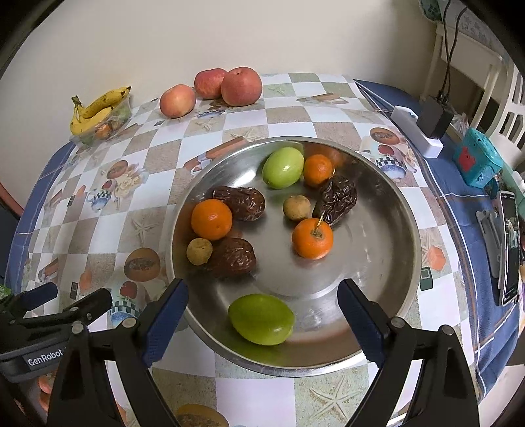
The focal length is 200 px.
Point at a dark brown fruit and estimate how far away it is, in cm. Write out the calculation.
Position in the image: (246, 203)
Endpoints: (237, 219), (239, 187)
Size in the image = sqrt((239 - 237)**2 + (219 - 187)**2) = 32 px
Real size ~ 3.0 cm
Distance = focal length * real size / size in the image = 200 * 3.0 / 32 = 18.8 cm
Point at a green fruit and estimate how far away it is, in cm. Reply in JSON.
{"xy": [261, 318], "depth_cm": 13.6}
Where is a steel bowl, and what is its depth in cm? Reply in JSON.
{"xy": [376, 249], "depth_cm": 17.7}
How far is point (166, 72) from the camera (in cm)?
35.5
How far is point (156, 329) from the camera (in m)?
0.067
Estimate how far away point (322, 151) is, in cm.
21.3
